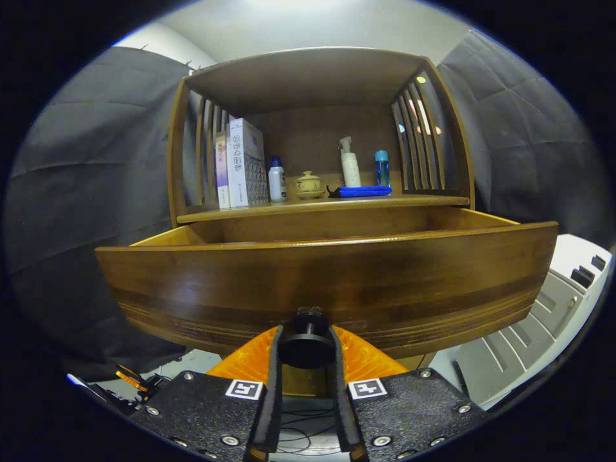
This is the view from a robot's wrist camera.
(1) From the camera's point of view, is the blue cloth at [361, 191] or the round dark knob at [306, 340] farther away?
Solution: The blue cloth.
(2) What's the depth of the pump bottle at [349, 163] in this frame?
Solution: 21.4 inches.
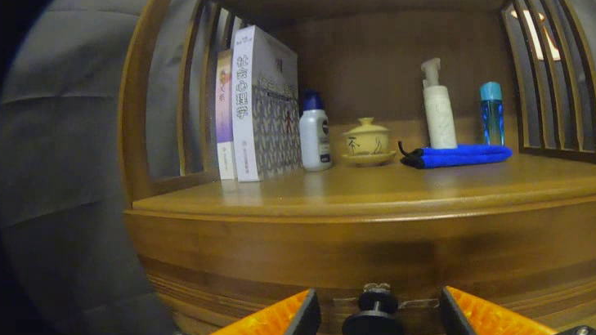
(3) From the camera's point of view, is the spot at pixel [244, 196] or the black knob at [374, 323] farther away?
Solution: The spot at pixel [244, 196].
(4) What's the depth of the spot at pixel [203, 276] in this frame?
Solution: 8.7 inches.
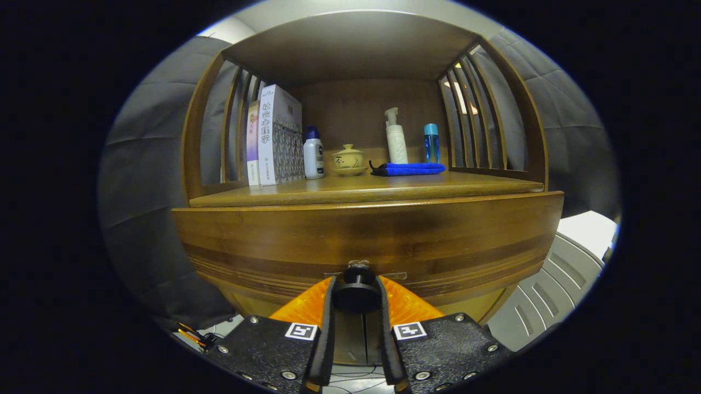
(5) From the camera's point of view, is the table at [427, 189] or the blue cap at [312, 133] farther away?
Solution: The blue cap.
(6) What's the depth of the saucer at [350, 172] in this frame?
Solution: 15.4 inches.
